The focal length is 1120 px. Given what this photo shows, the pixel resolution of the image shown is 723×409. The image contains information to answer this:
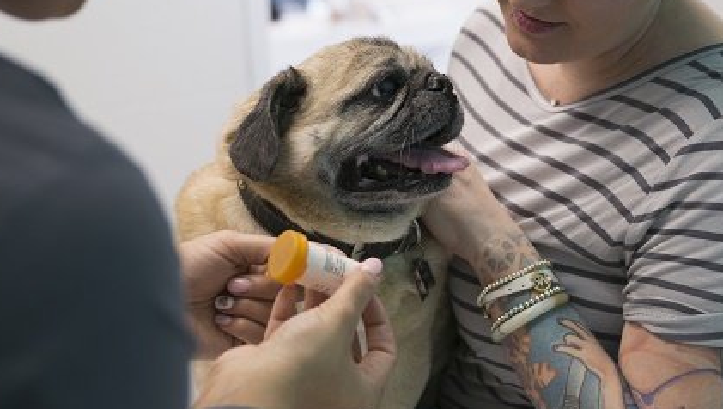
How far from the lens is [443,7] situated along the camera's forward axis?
4.19 meters

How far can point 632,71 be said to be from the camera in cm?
120

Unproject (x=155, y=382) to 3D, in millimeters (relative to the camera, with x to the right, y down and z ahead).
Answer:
(-83, 72, 460)

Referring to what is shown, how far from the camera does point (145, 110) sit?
262cm

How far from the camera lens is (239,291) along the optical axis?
3.56 ft

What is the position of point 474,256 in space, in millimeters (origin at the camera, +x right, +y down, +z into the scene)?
(120, 56, 1183)

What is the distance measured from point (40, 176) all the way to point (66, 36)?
2.10 meters

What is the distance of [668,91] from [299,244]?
0.45 metres

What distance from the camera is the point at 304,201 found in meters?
1.38

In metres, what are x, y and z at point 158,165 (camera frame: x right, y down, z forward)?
(-0.47, -0.09, 2.66)

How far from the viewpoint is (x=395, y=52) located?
1.46 meters

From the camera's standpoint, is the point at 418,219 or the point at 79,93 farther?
the point at 79,93

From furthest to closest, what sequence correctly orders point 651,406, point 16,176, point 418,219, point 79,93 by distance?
1. point 79,93
2. point 418,219
3. point 651,406
4. point 16,176

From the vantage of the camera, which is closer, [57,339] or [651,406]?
[57,339]

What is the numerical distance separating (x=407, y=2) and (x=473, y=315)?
306cm

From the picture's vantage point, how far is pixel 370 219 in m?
1.36

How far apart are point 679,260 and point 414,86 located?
0.44m

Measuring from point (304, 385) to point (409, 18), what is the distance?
3380mm

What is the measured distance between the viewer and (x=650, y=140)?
1140 mm

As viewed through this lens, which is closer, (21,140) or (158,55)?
(21,140)

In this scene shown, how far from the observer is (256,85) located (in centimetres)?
293

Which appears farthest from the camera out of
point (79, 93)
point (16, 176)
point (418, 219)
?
point (79, 93)

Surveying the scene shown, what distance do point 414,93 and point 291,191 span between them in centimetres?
19
